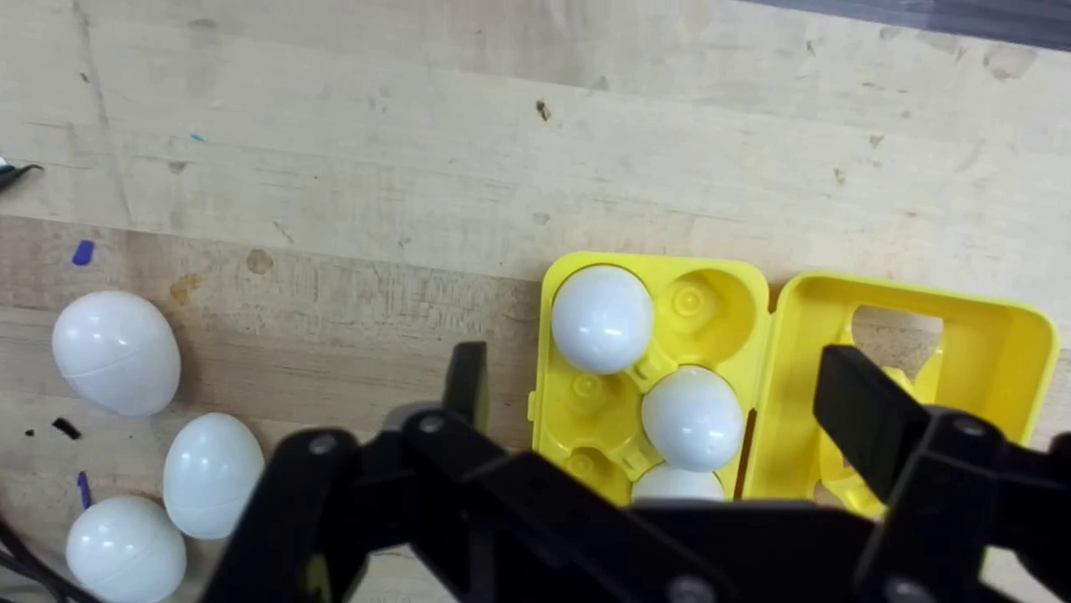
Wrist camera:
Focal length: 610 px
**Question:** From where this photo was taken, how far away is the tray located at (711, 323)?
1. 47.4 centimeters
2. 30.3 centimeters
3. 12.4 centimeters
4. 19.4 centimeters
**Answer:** 2. 30.3 centimeters

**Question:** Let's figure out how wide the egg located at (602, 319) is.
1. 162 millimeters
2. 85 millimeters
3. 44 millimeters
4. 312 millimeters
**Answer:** 3. 44 millimeters

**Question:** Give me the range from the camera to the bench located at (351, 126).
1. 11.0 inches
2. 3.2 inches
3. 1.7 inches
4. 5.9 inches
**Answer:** 1. 11.0 inches

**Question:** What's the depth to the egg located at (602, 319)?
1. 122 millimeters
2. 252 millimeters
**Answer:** 2. 252 millimeters

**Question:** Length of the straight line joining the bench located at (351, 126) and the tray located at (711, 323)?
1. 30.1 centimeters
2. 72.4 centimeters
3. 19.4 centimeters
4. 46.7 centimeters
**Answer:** 3. 19.4 centimeters

